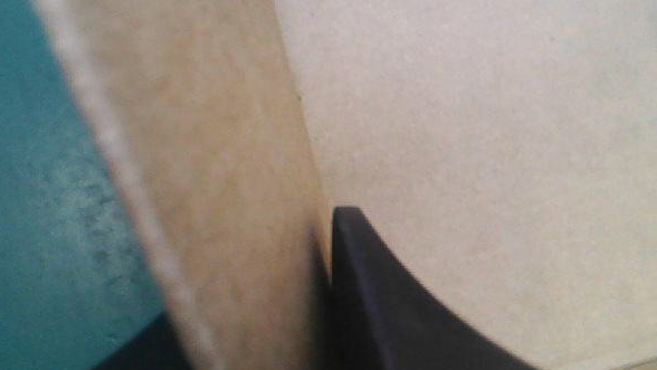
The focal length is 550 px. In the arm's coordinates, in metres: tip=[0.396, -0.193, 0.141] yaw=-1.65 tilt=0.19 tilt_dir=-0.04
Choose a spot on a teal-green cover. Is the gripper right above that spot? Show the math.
Teal-green cover: at (9, 202)
Spot straight below the gripper: (300, 177)
Gap right in the picture ~ -0.095 m
Gap up in the picture ~ -0.008 m
Picture right, in the arm's axes = (cos(yaw), sin(yaw)) = (cos(-1.65), sin(-1.65)) = (-0.079, -0.997)
Picture up, in the arm's axes = (-sin(yaw), cos(yaw)) = (0.997, -0.079)
Move = gap right * picture right + gap up * picture up = -0.095 * (-0.079, -0.997) + (-0.008) * (0.997, -0.079) = (0.000, 0.095) m
Goal = tip + move = (0.396, -0.193) + (0.000, 0.095) = (0.396, -0.098) m
Distance to move = sqrt(0.000**2 + 0.095**2) = 0.095 m
Lined up (within 0.02 m)? 0.095 >= 0.02, so no
